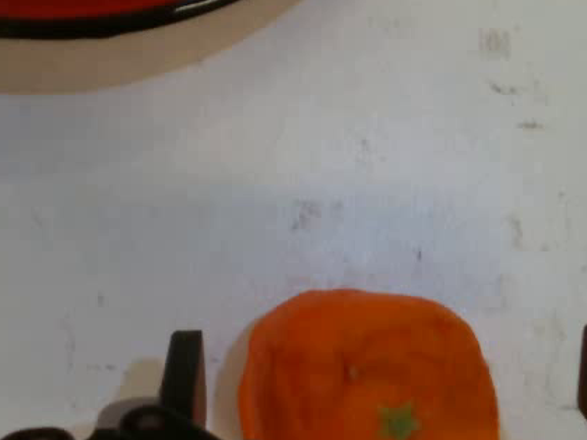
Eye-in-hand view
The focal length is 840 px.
> Can you see whether the point at (502, 112) or the orange tangerine near (372, 386) is farther from the camera?
The point at (502, 112).
> Depth reading at the point at (115, 391)?
23.0 centimetres.
> Using depth, how far is the point at (148, 239) from the orange tangerine near (372, 386)?
8.1 centimetres.
> Compute the norm of the vector from the point at (528, 169) to the point at (207, 422).
11.8 centimetres.
> What depth would a depth sensor at the camera report for the point at (478, 206)?
25.0 centimetres.
> How far does the camera sit from the point at (148, 239)?
23.7 centimetres.
> Is the point at (512, 309) less than 10 centimetres away from where the picture was taken? Yes or no?
No.
